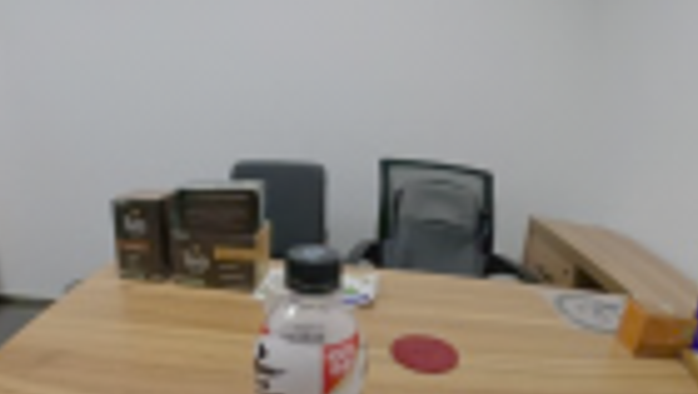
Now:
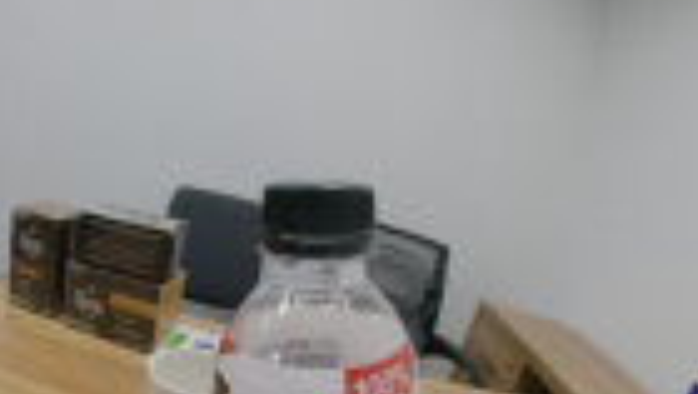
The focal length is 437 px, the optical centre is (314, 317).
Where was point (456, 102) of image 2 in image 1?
[469, 39]
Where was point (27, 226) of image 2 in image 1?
[129, 211]
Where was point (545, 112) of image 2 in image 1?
[554, 34]
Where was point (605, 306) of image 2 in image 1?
[644, 207]
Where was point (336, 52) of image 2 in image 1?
[349, 15]
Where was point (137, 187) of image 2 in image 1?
[193, 172]
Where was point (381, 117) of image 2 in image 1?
[404, 65]
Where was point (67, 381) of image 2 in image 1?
[192, 320]
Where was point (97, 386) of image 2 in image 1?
[218, 320]
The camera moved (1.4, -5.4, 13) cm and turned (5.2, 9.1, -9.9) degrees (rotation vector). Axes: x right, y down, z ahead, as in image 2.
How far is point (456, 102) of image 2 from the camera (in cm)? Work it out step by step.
In image 1: (469, 39)
Lens distortion: too large to triangulate
Depth by eye ≈ 155.6 cm
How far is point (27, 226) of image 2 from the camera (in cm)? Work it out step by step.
In image 1: (129, 211)
Lens distortion: too large to triangulate
Depth by eye ≈ 50.1 cm
